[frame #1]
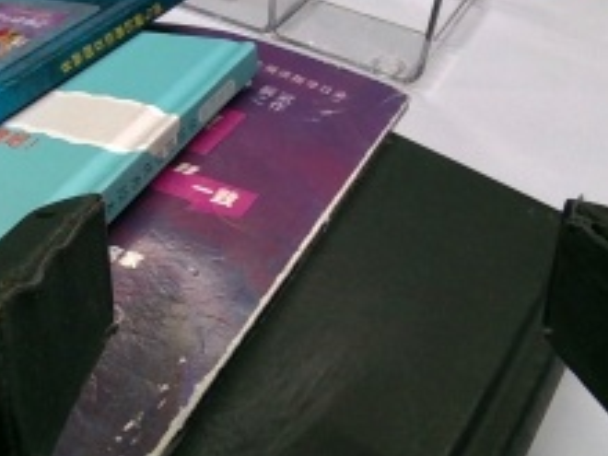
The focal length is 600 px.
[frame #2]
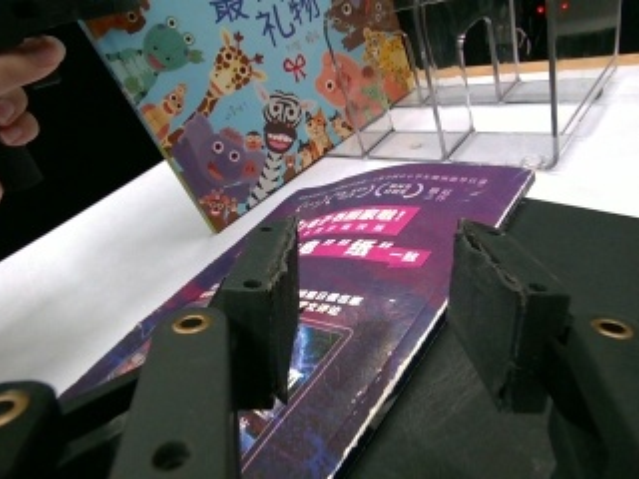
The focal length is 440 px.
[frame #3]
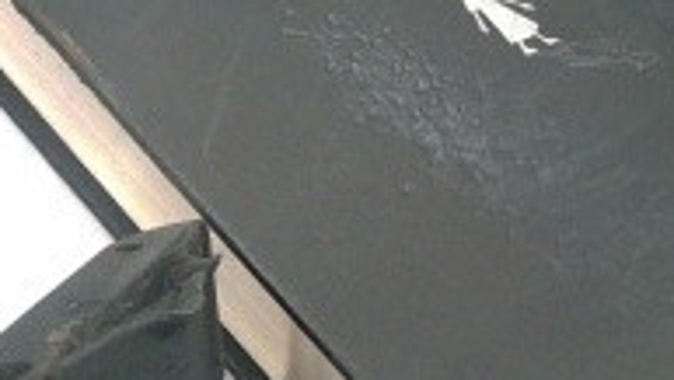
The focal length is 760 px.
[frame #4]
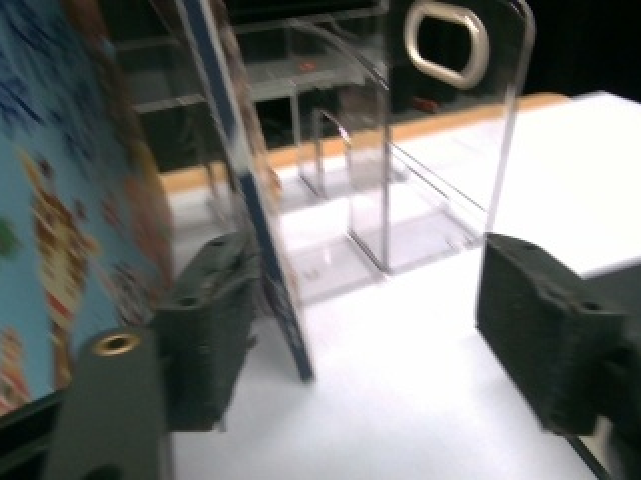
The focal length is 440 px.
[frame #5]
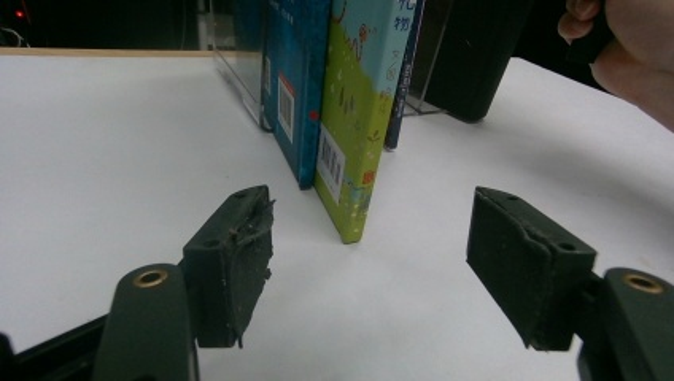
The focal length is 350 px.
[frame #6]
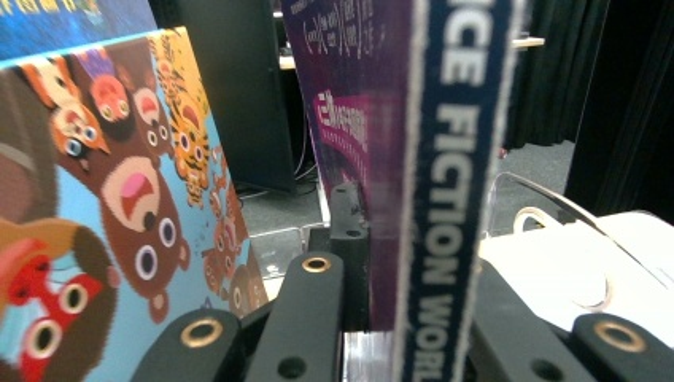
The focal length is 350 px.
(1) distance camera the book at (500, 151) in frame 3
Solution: 124 millimeters
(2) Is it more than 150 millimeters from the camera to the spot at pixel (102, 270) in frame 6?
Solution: No
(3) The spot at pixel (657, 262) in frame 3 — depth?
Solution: 109 millimeters
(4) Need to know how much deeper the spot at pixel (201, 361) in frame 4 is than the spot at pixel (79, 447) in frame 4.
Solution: 25 millimeters
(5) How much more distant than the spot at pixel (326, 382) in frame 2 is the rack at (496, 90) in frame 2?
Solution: 221 millimeters
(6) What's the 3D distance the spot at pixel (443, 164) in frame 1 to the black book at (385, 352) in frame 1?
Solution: 72 millimeters
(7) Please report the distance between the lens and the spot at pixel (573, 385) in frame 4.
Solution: 73 millimeters
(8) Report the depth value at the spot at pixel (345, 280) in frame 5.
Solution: 176 millimeters
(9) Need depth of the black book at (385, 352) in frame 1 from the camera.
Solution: 146 millimeters
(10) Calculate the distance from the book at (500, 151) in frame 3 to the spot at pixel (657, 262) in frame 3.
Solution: 31 millimeters
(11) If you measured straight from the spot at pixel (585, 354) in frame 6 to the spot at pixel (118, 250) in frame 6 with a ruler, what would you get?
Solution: 144 millimeters
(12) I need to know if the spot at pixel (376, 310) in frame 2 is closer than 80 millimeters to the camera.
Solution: No
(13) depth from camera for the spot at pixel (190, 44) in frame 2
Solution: 320 millimeters
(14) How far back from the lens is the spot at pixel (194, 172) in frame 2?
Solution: 343 millimeters
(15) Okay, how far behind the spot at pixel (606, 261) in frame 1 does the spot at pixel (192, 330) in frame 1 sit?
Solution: 54 millimeters
